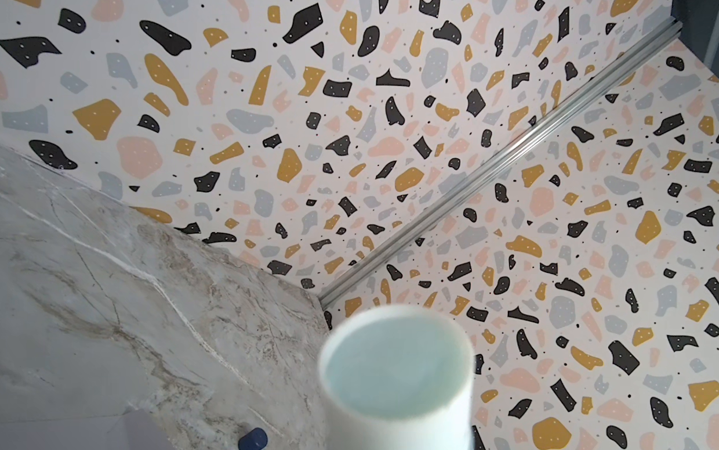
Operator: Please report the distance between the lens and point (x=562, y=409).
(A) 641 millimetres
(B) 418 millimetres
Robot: A
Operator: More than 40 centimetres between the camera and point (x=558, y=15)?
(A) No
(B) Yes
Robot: B
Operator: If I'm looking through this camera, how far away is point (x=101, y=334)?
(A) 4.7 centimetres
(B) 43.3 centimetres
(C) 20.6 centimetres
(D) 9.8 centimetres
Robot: B
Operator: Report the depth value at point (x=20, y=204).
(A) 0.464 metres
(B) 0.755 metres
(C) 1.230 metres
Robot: A
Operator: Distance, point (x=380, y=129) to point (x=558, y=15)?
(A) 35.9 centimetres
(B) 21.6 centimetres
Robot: A
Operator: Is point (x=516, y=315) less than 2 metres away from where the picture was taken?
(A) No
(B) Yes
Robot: B
